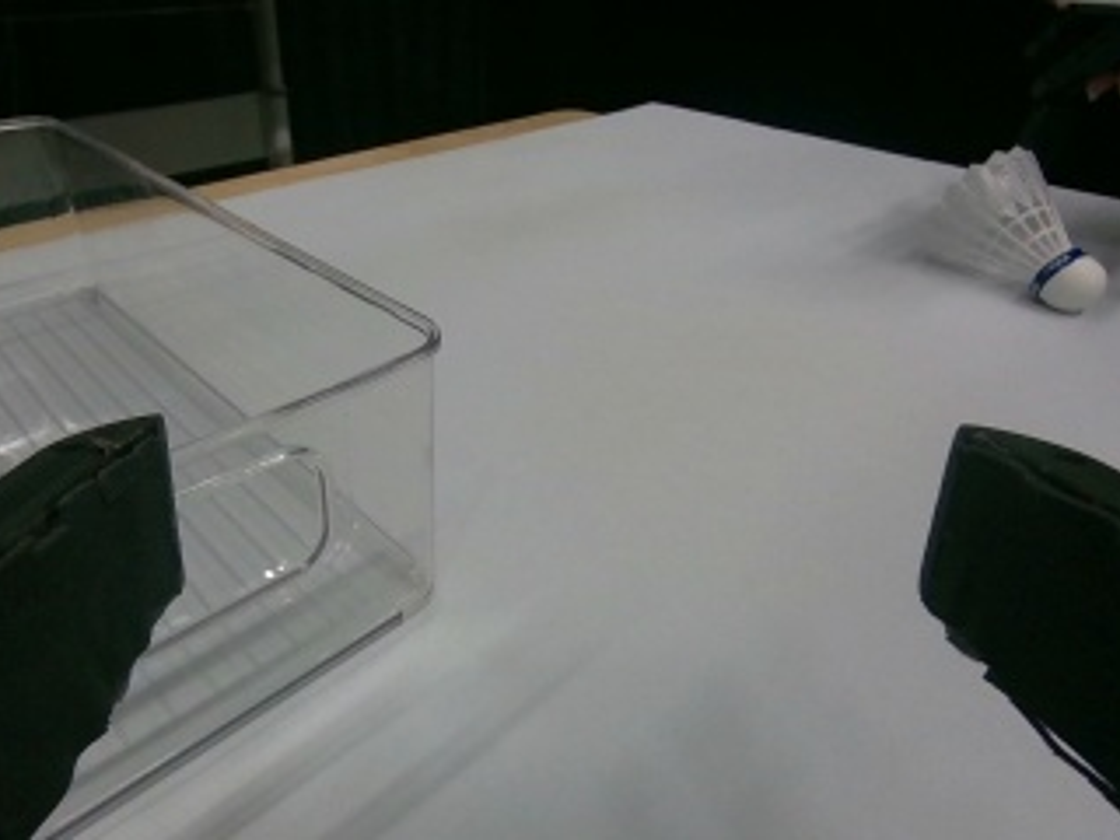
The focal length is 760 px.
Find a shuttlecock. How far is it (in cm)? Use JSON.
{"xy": [1020, 229], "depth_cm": 36.5}
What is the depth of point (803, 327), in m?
0.34
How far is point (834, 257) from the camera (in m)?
0.41
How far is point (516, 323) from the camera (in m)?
0.34
